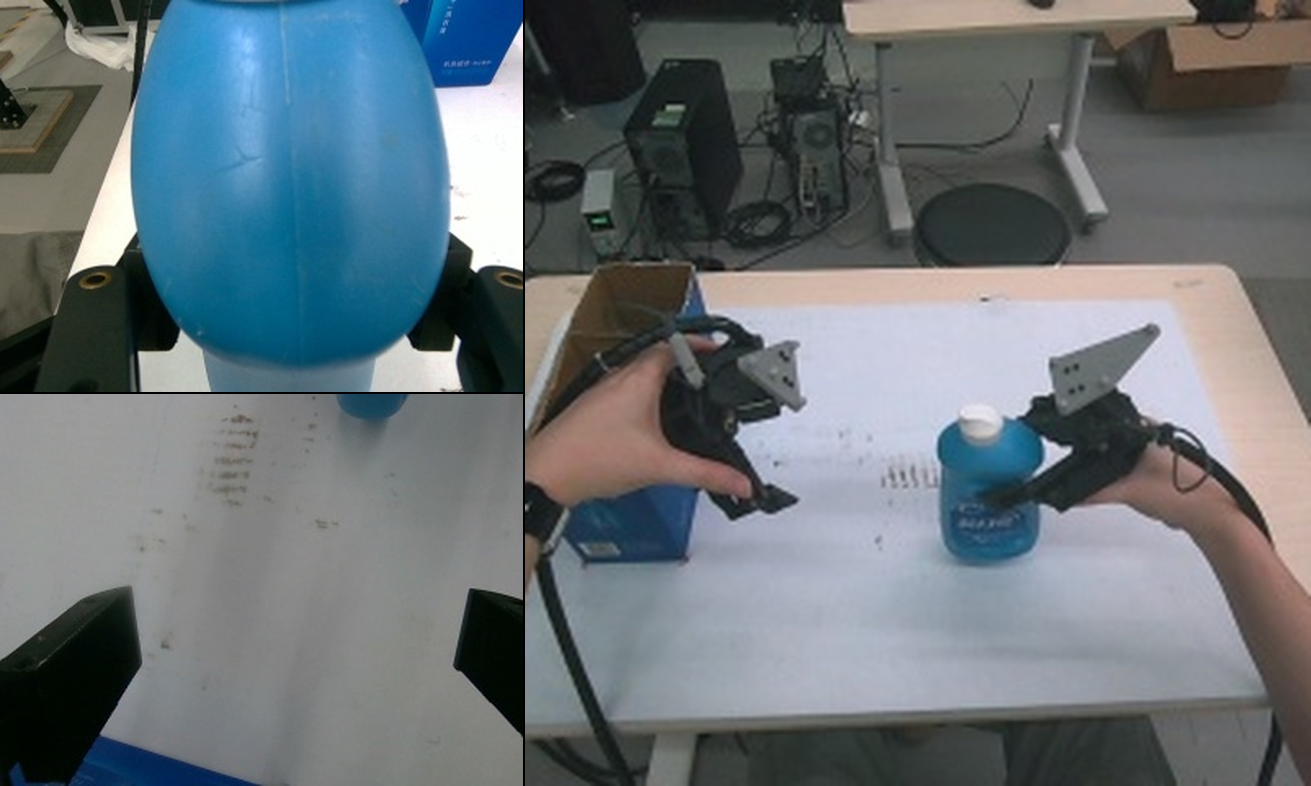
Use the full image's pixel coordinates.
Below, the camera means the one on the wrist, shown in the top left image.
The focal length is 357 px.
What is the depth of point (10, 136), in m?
1.433
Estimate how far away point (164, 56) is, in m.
0.060
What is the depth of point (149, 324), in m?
0.080
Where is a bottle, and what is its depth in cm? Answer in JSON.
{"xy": [286, 182], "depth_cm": 5.3}
